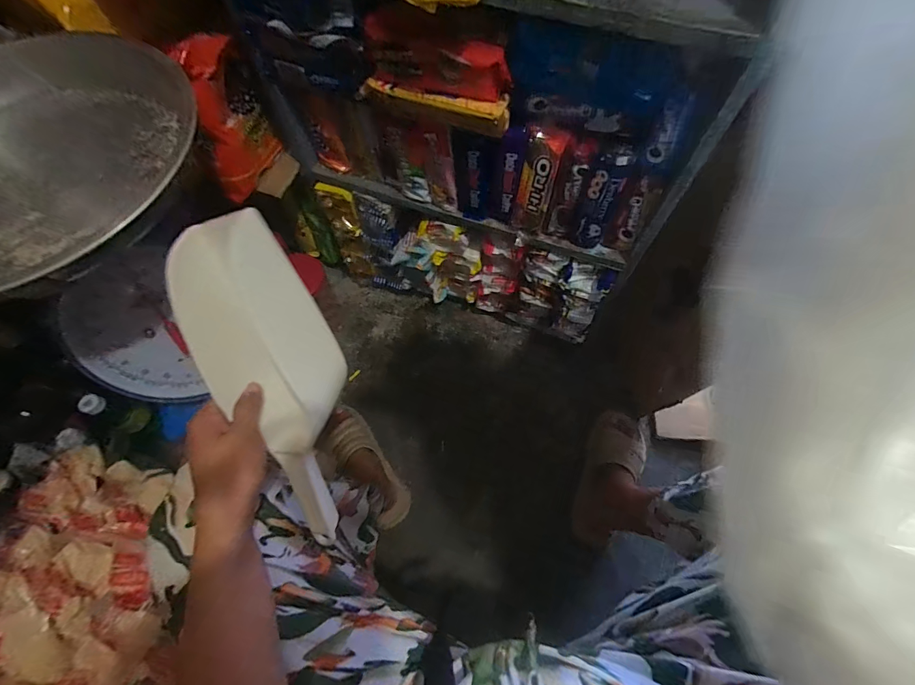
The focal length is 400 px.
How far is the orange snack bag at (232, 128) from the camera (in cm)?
54.4
